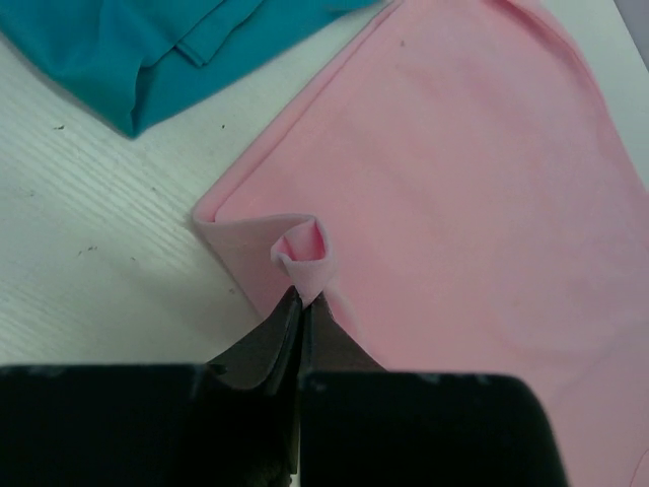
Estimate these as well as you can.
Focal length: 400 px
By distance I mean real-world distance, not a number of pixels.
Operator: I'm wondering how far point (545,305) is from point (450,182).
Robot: About 147 mm.
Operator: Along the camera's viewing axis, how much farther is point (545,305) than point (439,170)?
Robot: About 58 mm.
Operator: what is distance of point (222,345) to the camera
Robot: About 217 mm.
